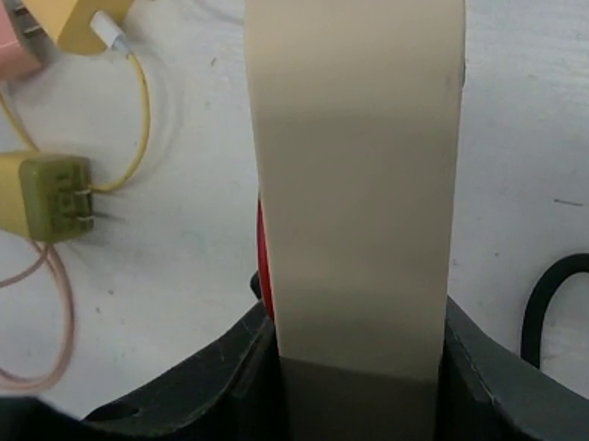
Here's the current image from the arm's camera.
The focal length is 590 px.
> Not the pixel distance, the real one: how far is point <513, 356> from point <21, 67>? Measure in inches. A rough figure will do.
approximately 11 inches
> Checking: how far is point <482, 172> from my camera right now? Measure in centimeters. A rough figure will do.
approximately 21 centimeters
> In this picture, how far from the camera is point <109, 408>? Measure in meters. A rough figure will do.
approximately 0.08 meters
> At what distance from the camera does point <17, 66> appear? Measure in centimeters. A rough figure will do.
approximately 31 centimeters
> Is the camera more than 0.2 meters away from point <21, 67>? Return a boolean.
true
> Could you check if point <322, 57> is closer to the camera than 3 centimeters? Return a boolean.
false
